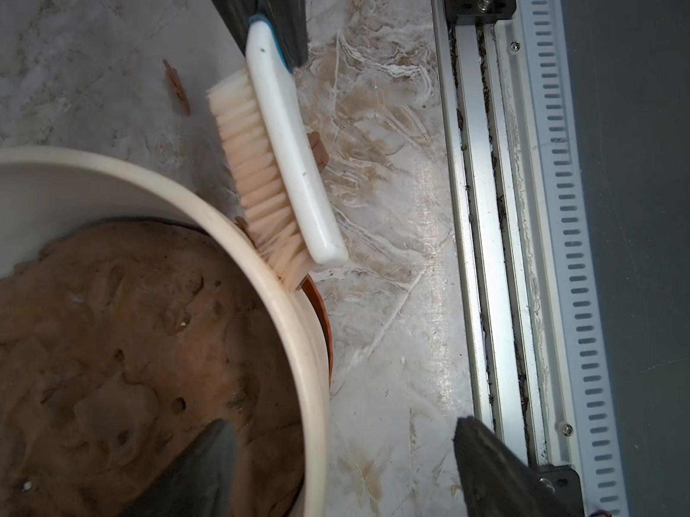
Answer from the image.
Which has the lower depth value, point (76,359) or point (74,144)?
Point (76,359).
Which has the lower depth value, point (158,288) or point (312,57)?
Point (158,288).
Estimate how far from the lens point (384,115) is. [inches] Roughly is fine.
About 12 inches.
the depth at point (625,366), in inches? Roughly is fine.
About 11 inches.
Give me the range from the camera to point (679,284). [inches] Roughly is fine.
About 11 inches.
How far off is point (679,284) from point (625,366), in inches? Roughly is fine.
About 4 inches.
